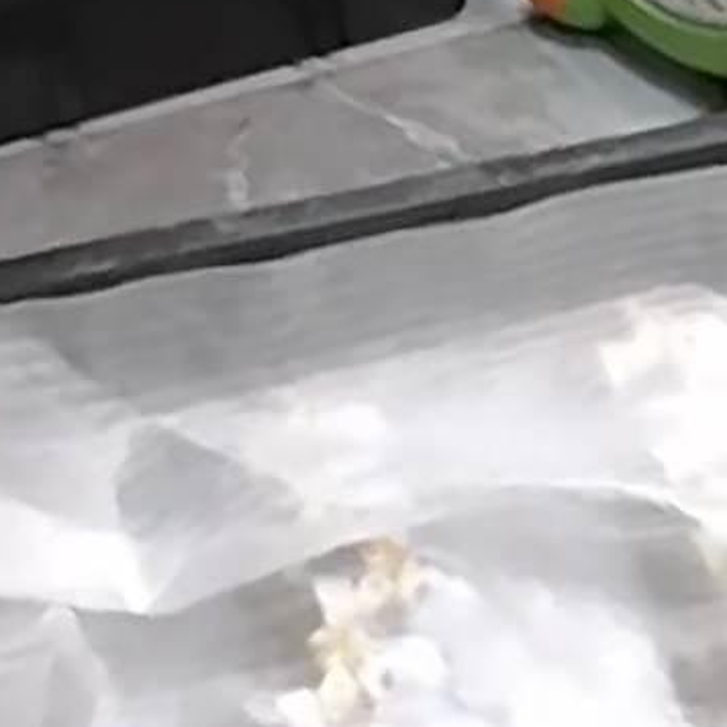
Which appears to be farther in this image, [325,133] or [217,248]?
[325,133]

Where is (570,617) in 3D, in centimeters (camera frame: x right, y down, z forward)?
(6.0, 7.3, 46.2)

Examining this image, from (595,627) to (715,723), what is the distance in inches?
1.66

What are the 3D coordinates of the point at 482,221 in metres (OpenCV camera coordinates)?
(0.040, -0.048, 0.525)

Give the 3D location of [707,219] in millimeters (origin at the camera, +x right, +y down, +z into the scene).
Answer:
(120, -50, 542)

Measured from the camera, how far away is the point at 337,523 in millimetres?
473

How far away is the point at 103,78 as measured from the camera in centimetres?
72.3

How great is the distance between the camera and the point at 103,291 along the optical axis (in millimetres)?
515

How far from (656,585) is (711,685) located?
1.58 inches

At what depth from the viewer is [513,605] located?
0.465 meters

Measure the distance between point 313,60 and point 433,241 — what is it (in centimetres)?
24.9

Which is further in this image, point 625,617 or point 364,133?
point 364,133

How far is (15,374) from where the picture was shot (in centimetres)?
51.6

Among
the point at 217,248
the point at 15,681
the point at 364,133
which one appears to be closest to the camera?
the point at 15,681

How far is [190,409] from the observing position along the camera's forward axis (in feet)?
1.759

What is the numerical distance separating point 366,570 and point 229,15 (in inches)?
12.88

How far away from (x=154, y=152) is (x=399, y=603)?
310 mm

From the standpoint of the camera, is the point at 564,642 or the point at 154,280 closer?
the point at 564,642

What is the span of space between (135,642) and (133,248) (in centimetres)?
12.3

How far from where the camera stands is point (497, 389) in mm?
536

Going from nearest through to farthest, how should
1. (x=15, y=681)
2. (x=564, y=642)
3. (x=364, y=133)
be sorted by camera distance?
(x=15, y=681)
(x=564, y=642)
(x=364, y=133)

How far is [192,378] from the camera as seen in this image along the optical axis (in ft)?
1.734

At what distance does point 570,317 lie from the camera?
1.807 ft
